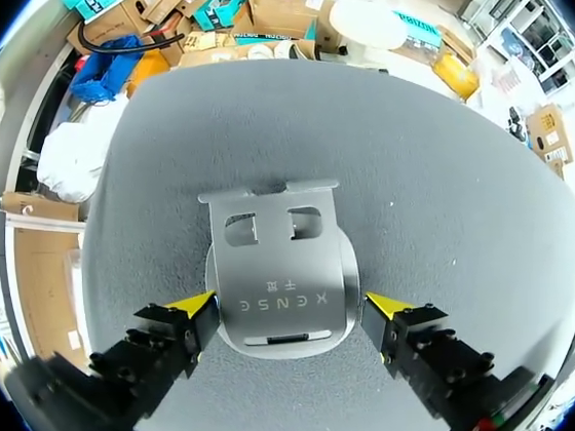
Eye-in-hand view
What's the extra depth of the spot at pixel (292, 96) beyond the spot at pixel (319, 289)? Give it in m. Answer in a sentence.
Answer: From the viewpoint, the spot at pixel (292, 96) is farther than the spot at pixel (319, 289) by approximately 0.027 meters.
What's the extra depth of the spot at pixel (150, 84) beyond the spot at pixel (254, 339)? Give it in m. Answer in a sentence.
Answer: From the viewpoint, the spot at pixel (150, 84) is farther than the spot at pixel (254, 339) by approximately 0.032 meters.
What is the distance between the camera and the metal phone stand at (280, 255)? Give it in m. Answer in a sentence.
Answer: The range from the camera to the metal phone stand at (280, 255) is 0.095 meters.
